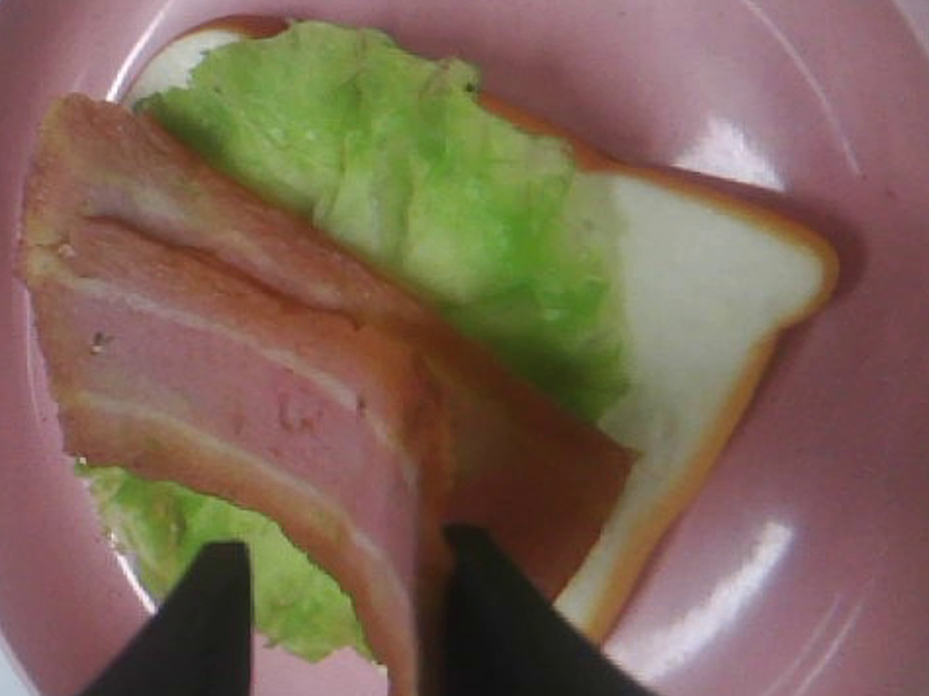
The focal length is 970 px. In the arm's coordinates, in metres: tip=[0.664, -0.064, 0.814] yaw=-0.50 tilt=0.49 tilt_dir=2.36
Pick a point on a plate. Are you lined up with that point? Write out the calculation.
Plate: pixel (765, 55)
Spot straight below the gripper: (493, 440)
Gap right in the image ≈ 0.039 m
Gap up in the image ≈ 0.068 m
Image right, in the arm's axes = (cos(yaw), sin(yaw)) = (cos(-0.50), sin(-0.50)) = (0.878, -0.479)
Image up, in the arm's axes = (-sin(yaw), cos(yaw)) = (0.479, 0.878)
Move = gap right × image right + gap up × image up = 0.039 × (0.878, -0.479) + 0.068 × (0.479, 0.878) = (0.067, 0.041) m
Target = tip + move = (0.664, -0.064) + (0.067, 0.041) = (0.731, -0.023) m
Length of the move = √(0.067² + 0.041²) = 0.079 m
Lined up (within 0.02 m)? 0.079 ≥ 0.02, so no
